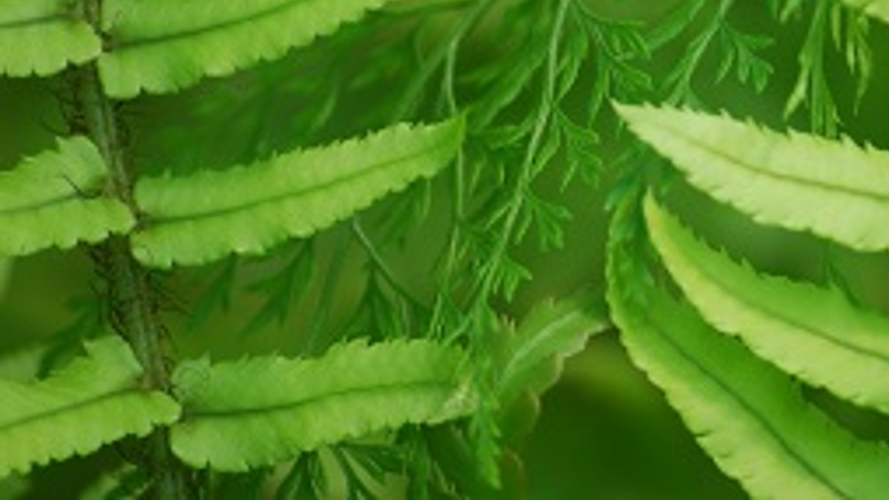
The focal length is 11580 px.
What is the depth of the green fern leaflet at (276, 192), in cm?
136.0
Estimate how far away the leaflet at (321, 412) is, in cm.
136.0
